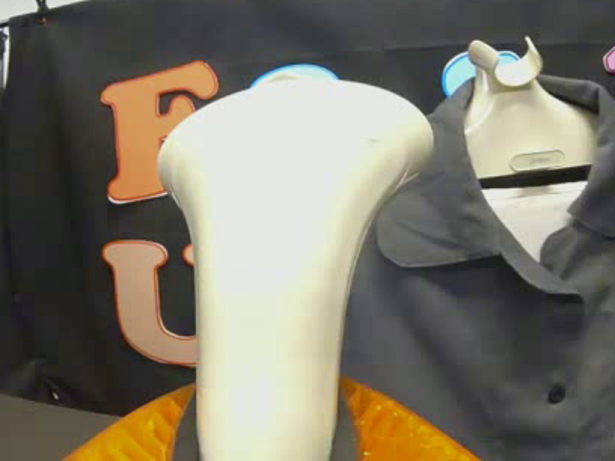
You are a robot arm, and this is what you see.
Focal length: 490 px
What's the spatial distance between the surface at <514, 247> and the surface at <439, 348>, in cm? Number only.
10.1
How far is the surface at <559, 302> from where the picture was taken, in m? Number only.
0.337
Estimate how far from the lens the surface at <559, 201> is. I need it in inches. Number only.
14.1
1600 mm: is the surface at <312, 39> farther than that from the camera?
no
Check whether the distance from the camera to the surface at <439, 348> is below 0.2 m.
no
